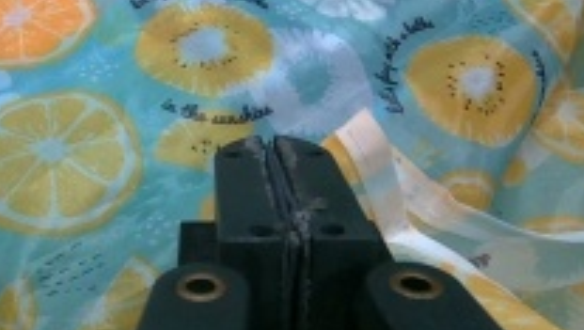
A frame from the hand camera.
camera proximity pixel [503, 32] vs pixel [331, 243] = Pixel [331, 243]
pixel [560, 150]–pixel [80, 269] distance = 7.7 inches
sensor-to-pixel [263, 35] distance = 8.4 inches
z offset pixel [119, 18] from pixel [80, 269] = 1.9 inches
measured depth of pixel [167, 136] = 7.1 inches
